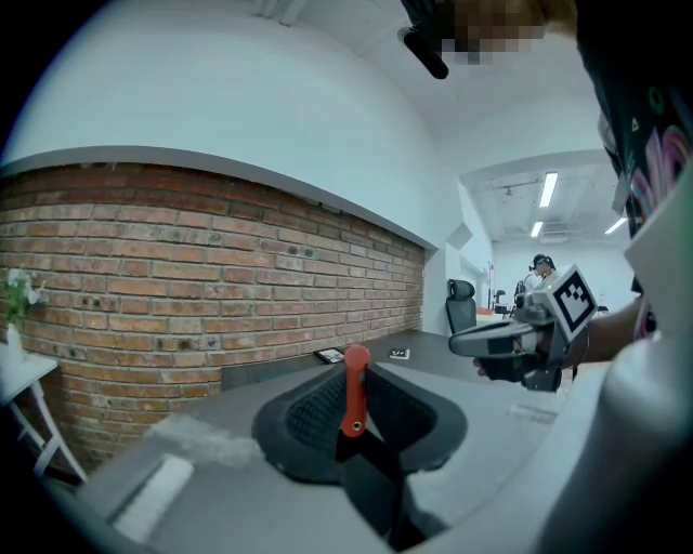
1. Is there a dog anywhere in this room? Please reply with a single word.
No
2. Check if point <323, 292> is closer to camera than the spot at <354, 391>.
no
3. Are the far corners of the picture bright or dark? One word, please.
Dark
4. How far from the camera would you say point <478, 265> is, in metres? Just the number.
2.28
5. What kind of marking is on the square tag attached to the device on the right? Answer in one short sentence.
It has a blocky black-and-white pattern like a printed marker code.
